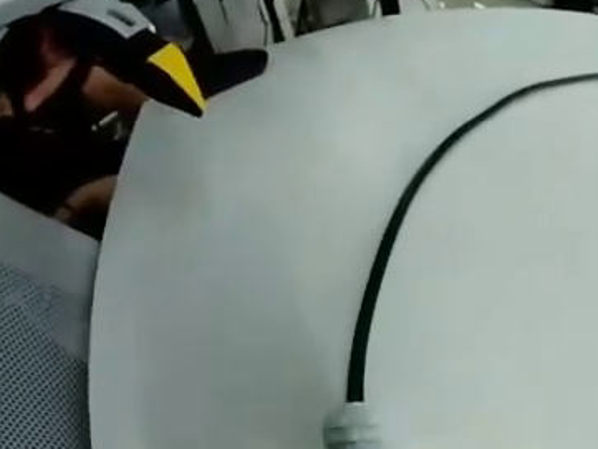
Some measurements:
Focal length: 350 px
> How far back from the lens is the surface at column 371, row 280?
15.9 centimeters
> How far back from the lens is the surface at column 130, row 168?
31.6 centimeters
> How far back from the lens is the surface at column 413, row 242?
16.8 centimeters
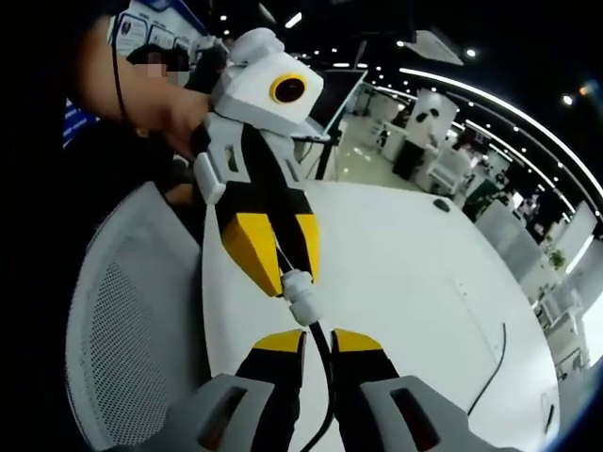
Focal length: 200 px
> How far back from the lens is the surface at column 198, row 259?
32.0 centimeters
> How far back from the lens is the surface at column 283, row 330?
26.9 centimeters
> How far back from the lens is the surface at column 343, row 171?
274.9 centimeters
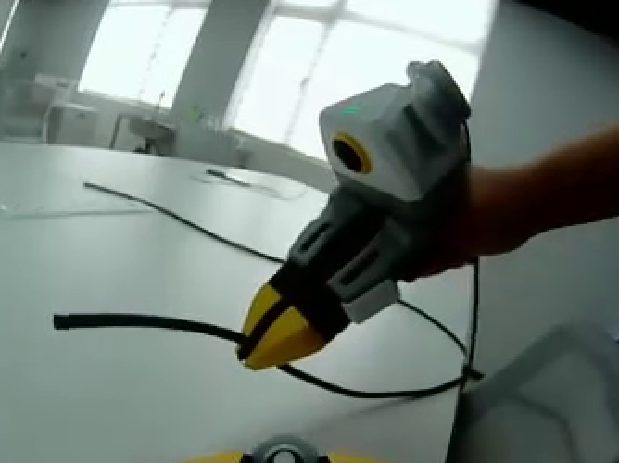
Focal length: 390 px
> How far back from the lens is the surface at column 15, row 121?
261.4 centimeters
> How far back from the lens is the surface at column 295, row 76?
303.0 centimeters
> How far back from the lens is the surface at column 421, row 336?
57.0 centimeters
